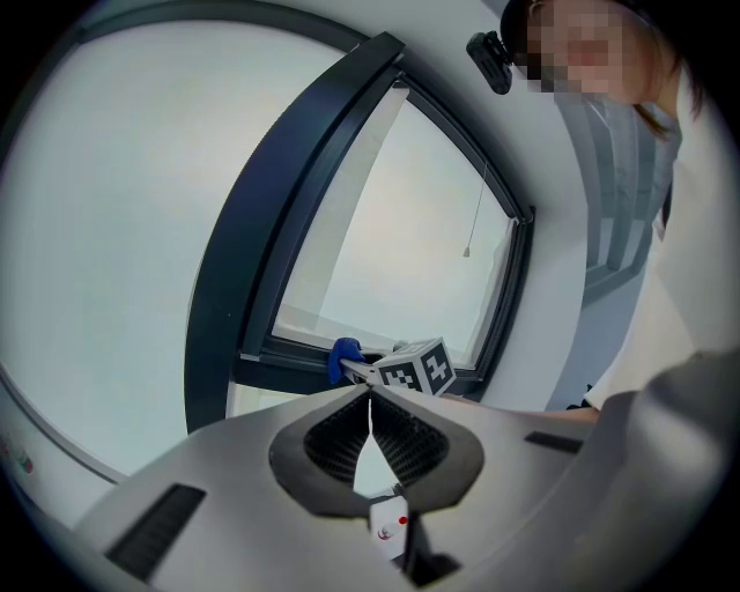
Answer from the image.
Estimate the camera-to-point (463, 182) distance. Point (463, 182) sits 19.7 inches from the camera.
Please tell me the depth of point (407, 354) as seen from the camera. The z-distance from the camera to point (407, 354) is 8.1 inches.
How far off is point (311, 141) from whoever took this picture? From the lens, point (311, 141) is about 8.2 inches away.
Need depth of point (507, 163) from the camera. Point (507, 163) has a depth from the camera of 17.8 inches.
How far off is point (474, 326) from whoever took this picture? From where the picture was taken, point (474, 326) is about 26.1 inches away.
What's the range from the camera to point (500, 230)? The estimated depth of point (500, 230) from the camera is 25.5 inches.
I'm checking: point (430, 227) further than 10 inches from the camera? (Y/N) Y
